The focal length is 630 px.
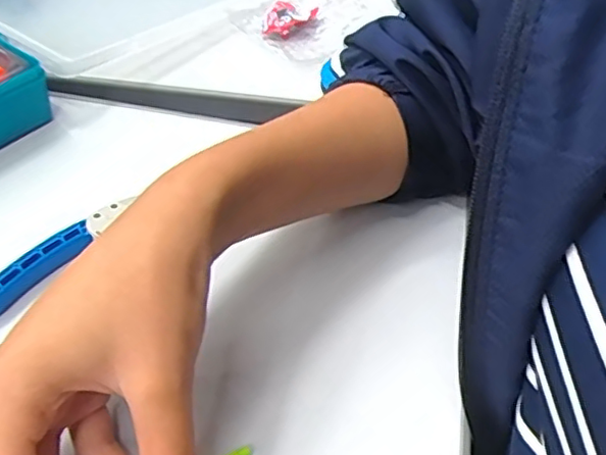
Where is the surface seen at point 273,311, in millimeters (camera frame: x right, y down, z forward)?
(-14, 41, 309)

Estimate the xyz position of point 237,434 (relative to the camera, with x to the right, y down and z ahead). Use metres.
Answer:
(-0.028, 0.087, 0.266)

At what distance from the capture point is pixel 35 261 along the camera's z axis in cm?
30.8

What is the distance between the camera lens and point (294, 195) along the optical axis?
0.283 meters

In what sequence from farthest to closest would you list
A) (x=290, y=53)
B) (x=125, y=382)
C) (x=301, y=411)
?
(x=290, y=53), (x=301, y=411), (x=125, y=382)

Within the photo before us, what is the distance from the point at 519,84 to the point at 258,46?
35.0 cm

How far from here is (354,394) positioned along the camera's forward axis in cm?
28.5

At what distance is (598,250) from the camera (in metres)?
0.174

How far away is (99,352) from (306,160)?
129 millimetres

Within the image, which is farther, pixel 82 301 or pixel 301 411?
pixel 301 411

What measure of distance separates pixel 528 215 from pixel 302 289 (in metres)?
0.153

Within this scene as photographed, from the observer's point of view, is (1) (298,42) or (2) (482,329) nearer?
(2) (482,329)

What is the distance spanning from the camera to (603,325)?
165 mm

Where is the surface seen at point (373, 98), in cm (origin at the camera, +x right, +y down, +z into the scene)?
(3.6, -6.6, 32.6)

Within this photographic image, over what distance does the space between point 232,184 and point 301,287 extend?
0.287ft

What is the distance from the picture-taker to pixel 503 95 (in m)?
0.186

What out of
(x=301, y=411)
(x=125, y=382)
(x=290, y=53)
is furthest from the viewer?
(x=290, y=53)

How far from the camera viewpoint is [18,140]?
38.9 cm

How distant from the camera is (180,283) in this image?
0.223 m

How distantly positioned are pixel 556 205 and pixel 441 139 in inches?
6.22

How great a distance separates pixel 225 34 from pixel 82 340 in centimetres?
34.2

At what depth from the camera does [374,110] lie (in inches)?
12.68
